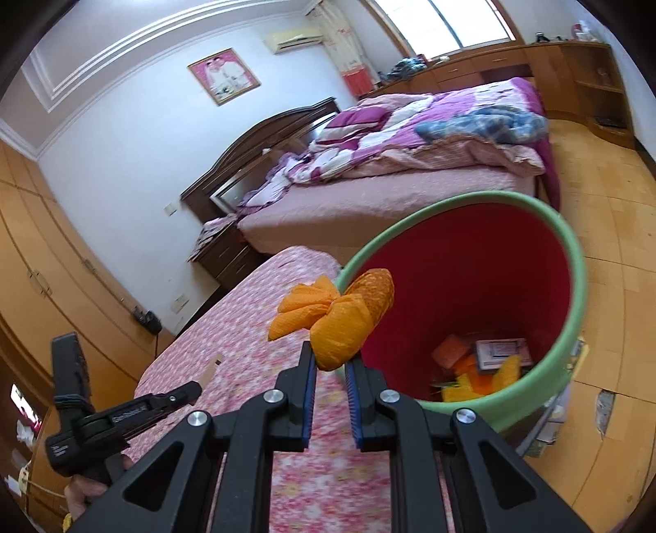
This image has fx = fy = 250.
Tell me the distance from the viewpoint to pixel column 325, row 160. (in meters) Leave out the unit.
1.439

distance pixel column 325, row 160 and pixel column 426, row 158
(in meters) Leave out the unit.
0.963

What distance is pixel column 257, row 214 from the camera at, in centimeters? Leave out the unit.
173.5

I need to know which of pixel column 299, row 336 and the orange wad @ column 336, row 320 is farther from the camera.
pixel column 299, row 336

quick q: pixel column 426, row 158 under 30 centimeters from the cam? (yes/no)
no

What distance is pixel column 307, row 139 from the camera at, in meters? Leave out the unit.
2.384

